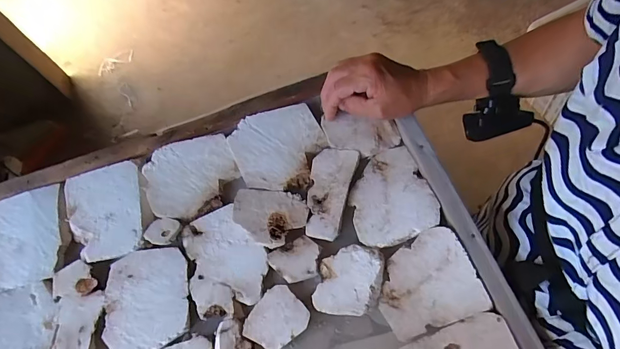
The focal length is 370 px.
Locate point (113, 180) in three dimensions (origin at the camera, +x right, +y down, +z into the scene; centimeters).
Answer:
(-23.8, 0.7, 44.6)

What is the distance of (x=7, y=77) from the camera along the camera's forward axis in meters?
1.372

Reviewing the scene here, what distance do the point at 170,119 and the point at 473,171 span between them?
1.253 metres

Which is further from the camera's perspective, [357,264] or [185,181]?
[185,181]

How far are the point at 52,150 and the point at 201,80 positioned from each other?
2.210 ft

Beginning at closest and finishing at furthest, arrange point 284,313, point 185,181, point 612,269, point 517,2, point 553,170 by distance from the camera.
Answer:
point 612,269 < point 553,170 < point 284,313 < point 185,181 < point 517,2

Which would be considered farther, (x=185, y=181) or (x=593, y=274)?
(x=185, y=181)

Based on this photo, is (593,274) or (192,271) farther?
(192,271)

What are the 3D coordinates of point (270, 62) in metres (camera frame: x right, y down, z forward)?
(-0.166, -0.470, 1.538)

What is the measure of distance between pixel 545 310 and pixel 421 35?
1.388 meters

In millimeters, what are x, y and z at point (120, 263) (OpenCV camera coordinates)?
(-211, 99, 410)

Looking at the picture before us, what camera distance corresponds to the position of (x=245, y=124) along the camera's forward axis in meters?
0.457

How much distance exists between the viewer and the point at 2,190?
448 millimetres

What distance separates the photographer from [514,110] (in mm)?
408

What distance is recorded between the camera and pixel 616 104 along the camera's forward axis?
0.226 metres

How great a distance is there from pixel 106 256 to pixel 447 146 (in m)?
0.974

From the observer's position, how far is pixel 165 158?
0.448 m

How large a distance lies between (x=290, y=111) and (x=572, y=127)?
11.45 inches

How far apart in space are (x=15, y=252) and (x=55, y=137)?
51.31 inches

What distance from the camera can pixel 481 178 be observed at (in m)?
1.122

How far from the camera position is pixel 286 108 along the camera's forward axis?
1.512 feet

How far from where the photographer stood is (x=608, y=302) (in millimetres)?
229

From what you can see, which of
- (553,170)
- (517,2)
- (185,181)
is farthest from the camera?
(517,2)
